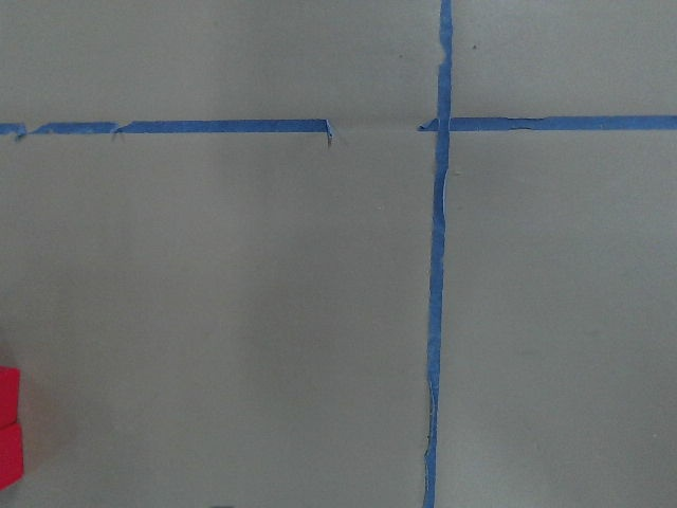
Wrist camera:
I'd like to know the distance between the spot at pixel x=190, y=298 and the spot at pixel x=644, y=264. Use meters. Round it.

0.35 meters

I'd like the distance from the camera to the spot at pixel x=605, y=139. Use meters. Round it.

0.36 meters

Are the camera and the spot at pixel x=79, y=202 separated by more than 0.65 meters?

Nope

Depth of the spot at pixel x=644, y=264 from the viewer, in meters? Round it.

0.35 meters

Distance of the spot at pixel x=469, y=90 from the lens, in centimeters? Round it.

37 centimeters

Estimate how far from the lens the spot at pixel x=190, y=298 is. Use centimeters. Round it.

41 centimeters

